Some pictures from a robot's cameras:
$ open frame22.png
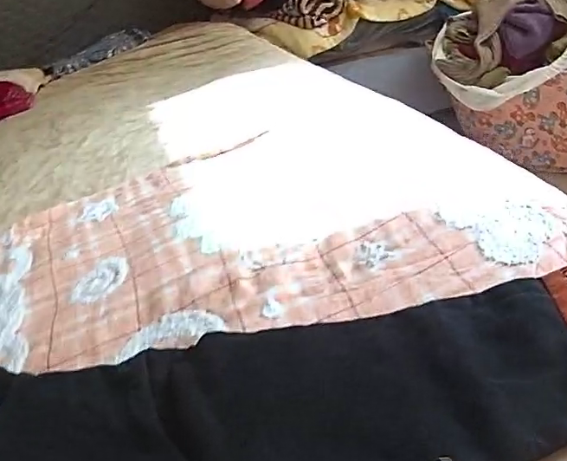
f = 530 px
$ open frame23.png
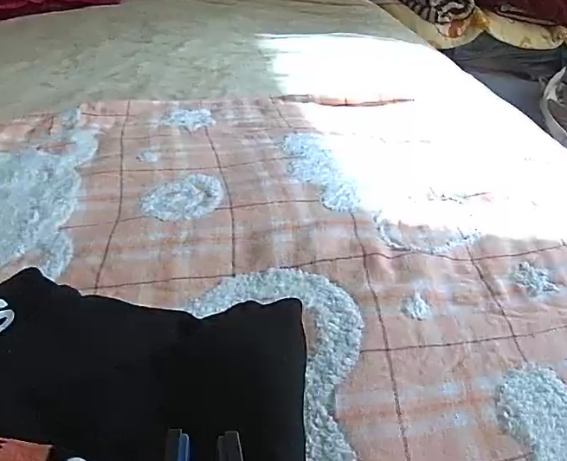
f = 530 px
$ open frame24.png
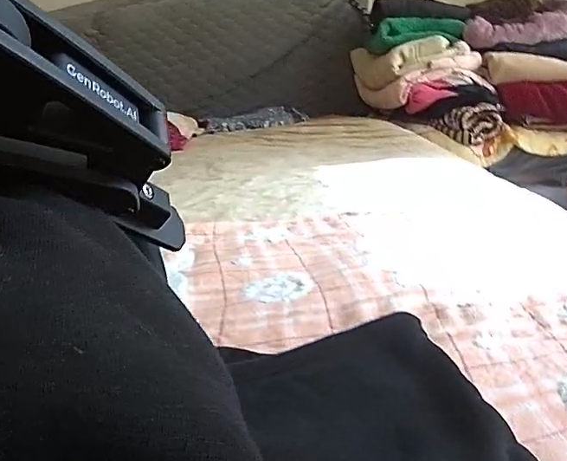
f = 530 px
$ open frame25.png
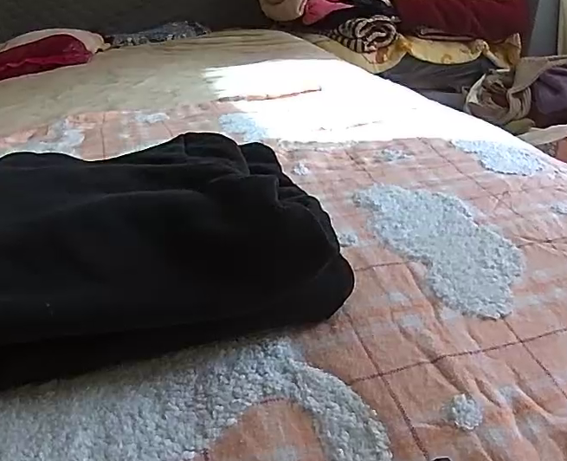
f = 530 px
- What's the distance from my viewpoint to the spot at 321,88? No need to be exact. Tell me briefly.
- Depth: 3 feet.
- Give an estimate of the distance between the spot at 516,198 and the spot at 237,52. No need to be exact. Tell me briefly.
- Roughly 3 feet in a straight line.
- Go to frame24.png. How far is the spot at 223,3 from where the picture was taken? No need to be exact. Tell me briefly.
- Depth: 6 feet.
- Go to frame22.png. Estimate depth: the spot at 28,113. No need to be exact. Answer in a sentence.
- That's 4 feet.
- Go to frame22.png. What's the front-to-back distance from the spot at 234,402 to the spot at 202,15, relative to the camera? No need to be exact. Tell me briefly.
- 5 feet more distance.
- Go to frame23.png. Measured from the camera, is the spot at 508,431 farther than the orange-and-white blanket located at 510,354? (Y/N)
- N.
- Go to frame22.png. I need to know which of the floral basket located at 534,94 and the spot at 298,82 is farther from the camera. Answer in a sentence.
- The floral basket located at 534,94 is deeper.
